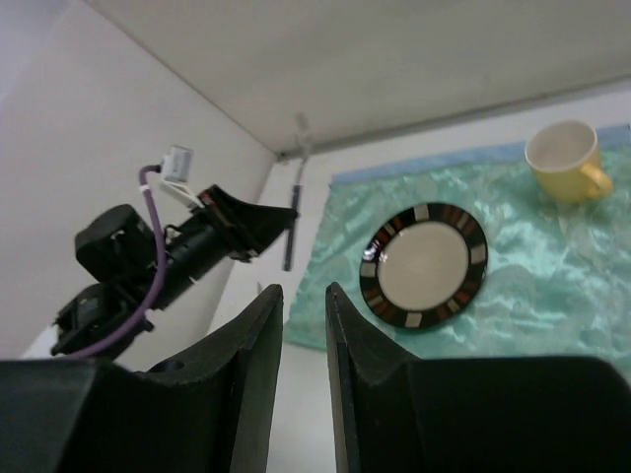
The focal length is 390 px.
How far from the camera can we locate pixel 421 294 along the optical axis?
2.026 feet

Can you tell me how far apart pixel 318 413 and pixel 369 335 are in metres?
0.62

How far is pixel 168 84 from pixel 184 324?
0.57 m

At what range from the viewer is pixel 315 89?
0.83 m

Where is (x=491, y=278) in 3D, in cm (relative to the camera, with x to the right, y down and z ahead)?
(25.2, 5.6, 56.2)

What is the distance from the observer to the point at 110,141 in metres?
0.81

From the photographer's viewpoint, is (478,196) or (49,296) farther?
(49,296)

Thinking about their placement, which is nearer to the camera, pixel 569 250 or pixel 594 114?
pixel 569 250

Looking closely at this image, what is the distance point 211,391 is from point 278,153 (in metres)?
1.09

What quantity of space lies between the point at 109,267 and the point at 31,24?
2.039 feet

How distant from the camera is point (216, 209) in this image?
462mm

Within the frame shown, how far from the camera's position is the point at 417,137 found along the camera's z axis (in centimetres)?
79.5

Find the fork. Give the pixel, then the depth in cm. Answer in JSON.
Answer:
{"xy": [292, 222], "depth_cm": 54.0}

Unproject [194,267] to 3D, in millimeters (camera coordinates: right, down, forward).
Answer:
(-143, 33, 453)

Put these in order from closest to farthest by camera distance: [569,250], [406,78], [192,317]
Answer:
[569,250] → [406,78] → [192,317]

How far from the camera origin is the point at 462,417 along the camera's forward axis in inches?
1.20

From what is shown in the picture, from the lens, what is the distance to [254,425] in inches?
3.88

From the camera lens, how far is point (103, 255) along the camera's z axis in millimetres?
392
